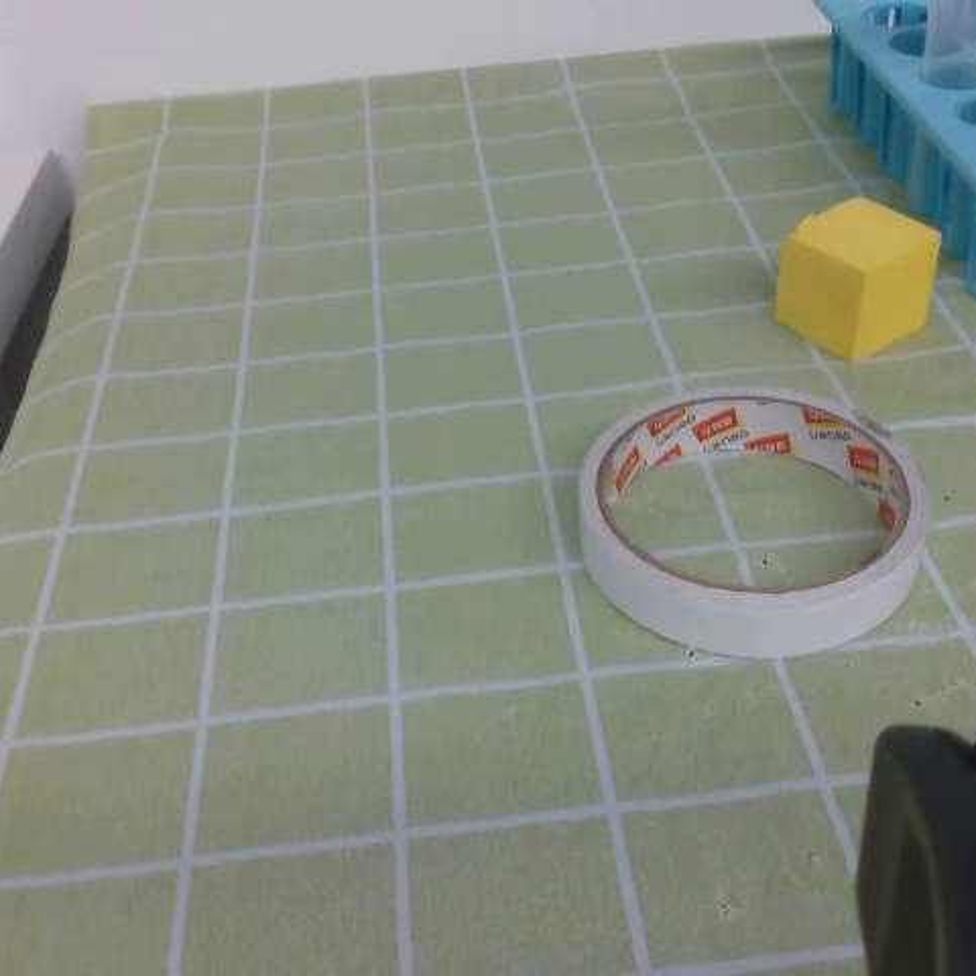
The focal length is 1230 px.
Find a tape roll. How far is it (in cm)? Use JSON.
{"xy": [741, 621], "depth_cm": 32.0}
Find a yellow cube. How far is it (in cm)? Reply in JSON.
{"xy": [859, 263], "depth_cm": 40.5}
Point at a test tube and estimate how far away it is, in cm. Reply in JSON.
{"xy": [962, 31], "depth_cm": 45.7}
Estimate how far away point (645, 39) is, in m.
0.659
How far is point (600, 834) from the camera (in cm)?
28.8
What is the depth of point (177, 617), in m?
0.354
